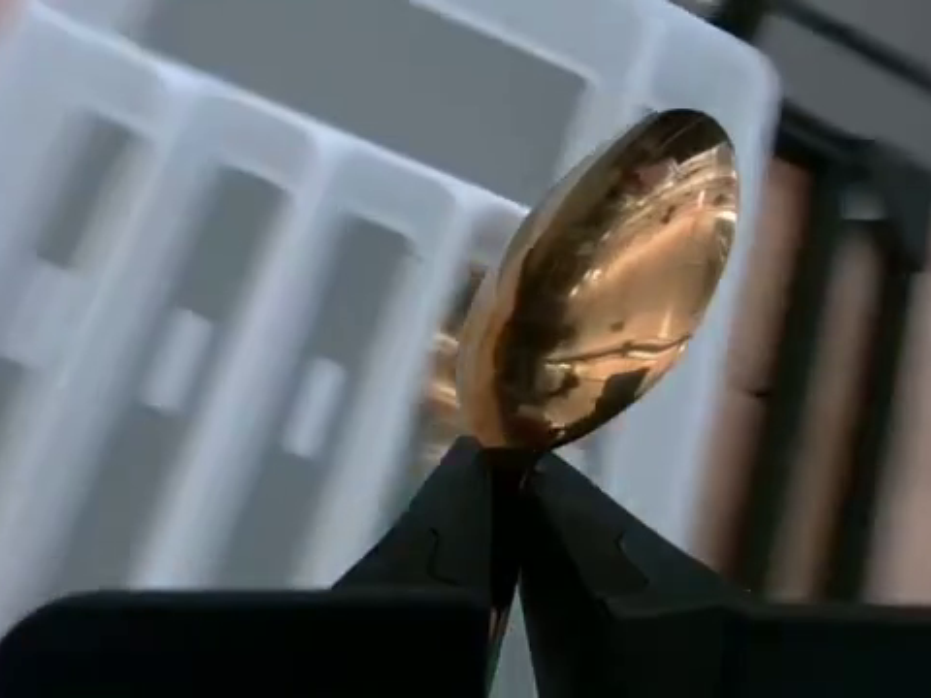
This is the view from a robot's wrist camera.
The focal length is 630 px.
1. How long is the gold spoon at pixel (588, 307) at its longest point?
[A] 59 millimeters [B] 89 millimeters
[A]
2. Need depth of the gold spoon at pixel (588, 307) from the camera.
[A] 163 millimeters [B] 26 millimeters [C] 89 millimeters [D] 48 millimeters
[C]
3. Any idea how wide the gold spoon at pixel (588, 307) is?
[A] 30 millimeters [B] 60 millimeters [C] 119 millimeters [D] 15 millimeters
[A]
